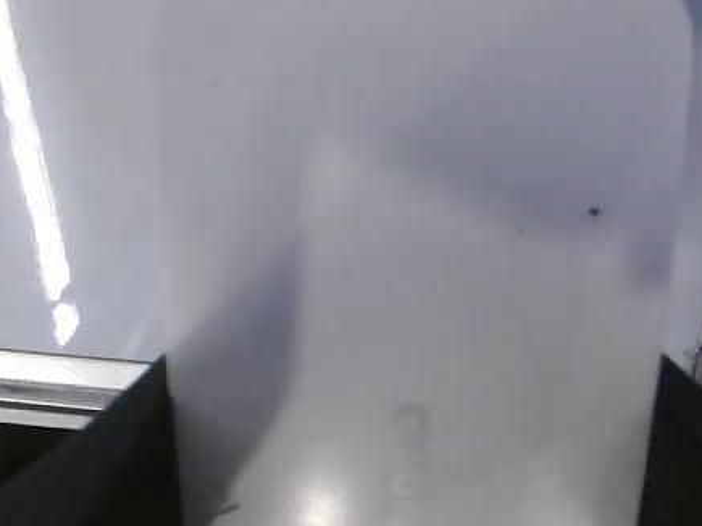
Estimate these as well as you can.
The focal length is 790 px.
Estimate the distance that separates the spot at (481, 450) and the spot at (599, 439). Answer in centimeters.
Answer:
Roughly 1.5 centimetres in a straight line.
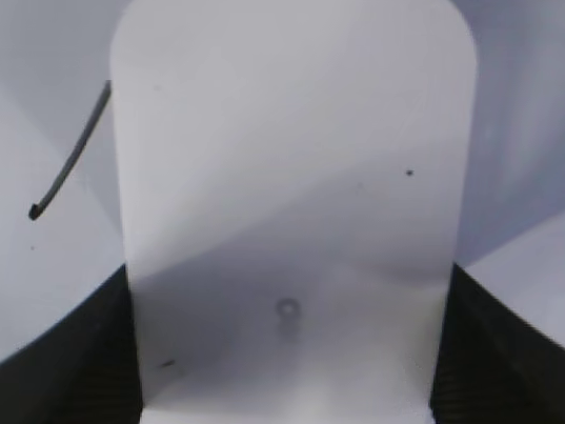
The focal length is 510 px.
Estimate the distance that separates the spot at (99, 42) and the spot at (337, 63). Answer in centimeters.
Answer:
Roughly 6.9 centimetres in a straight line.
